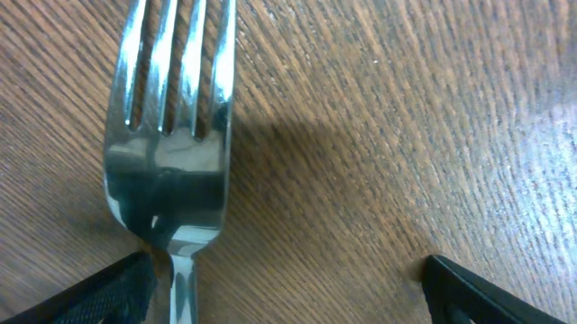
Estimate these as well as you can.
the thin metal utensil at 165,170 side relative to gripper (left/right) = left
